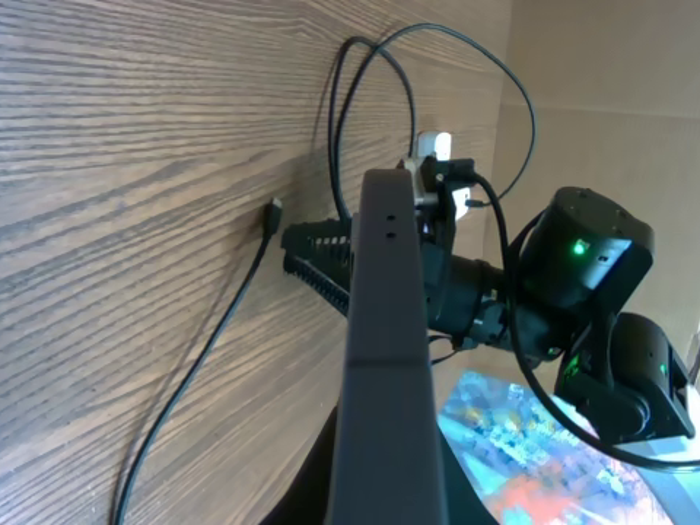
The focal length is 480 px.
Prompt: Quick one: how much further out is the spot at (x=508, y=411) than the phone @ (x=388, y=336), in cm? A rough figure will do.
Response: 103 centimeters

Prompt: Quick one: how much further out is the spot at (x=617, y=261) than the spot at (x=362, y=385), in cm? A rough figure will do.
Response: 20 centimeters

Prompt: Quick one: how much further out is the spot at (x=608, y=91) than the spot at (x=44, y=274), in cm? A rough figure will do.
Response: 58 centimeters

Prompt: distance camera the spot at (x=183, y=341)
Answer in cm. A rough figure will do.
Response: 31 centimeters

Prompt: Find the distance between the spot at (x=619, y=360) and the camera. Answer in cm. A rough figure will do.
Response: 29 centimeters

